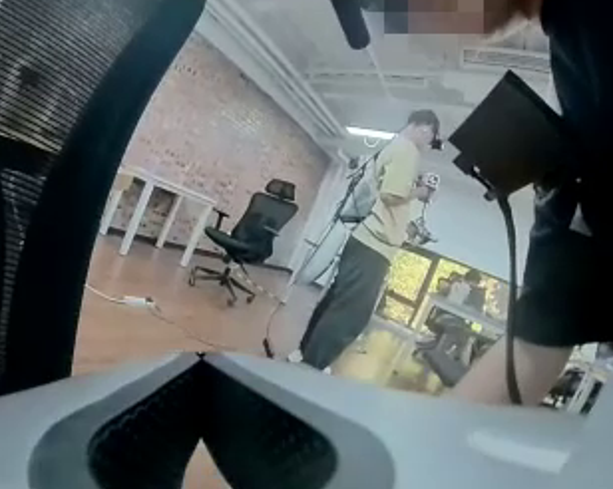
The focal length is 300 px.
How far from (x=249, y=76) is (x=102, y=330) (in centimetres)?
305.8

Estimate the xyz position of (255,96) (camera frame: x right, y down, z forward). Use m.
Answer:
(-0.523, -1.773, 3.337)

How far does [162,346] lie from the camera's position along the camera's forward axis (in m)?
1.377

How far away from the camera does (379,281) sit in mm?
1690

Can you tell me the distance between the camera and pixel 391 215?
1.648 metres

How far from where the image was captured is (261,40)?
2670 millimetres

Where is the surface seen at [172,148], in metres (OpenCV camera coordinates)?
(-1.284, -0.955, 2.653)

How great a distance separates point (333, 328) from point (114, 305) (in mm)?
1206

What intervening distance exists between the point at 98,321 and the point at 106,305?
184mm

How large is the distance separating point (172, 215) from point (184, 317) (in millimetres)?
1436

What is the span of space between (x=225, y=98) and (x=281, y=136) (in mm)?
1113

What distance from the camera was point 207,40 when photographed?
8.209 feet

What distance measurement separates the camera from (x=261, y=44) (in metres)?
2.711

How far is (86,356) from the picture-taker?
0.972 metres

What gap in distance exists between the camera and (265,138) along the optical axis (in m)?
3.722

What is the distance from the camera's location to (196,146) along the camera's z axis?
2.888 m

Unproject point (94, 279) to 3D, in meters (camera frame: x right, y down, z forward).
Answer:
(-1.265, 0.259, 1.541)
